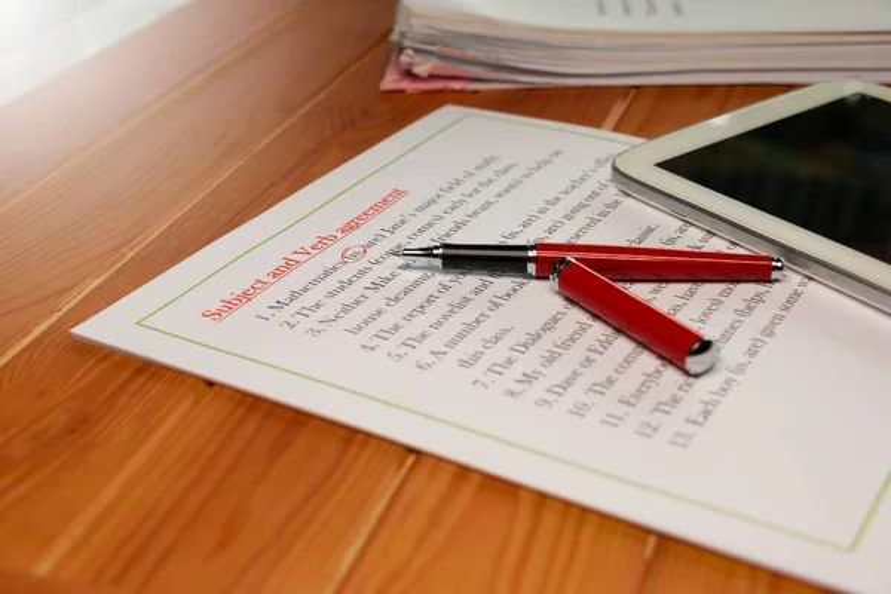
Depth estimate for the red pen near (603,260), please. Measure in inches. Answer: 19.0 inches
What's the depth to the red pen cap near (634,317)? Measure in inches. Answer: 18.0 inches
Depth to the spot at pixel (465,435), please. Measure in inches. Answer: 16.8 inches
Camera-to-spot at pixel (287,481) range? Measure in inches. Answer: 16.6 inches
